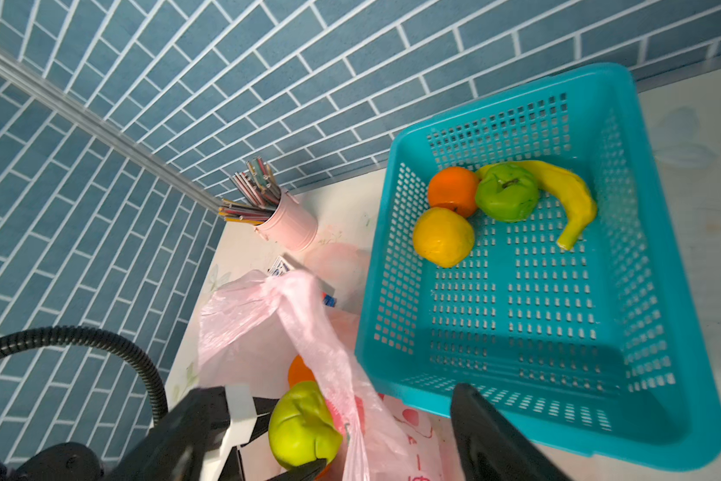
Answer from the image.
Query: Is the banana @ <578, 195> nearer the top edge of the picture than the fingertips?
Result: Yes.
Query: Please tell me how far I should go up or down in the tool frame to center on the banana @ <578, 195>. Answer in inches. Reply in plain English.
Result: In the gripper's frame, the vertical correction needed to align with the banana @ <578, 195> is 1.1 inches down.
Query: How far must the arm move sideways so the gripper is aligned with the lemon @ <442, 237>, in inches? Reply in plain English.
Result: Measured left/right from the fingertips, the lemon @ <442, 237> sits 6.1 inches right.
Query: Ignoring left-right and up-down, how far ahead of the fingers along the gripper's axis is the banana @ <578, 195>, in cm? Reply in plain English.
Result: The banana @ <578, 195> lies ahead of the gripper tips, along the gripper axis, by 26.0 centimetres.
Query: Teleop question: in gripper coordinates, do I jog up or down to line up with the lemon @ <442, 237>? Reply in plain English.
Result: In gripper coordinates, pointing straight at the lemon @ <442, 237> requires the gripper to move down.
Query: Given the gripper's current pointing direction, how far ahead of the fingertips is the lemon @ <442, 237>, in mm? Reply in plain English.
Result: The gripper's remaining advance to be level with the lemon @ <442, 237> is 270 millimetres.
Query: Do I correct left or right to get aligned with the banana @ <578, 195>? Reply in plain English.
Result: To grasp the banana @ <578, 195>, the jaws have to slide right.
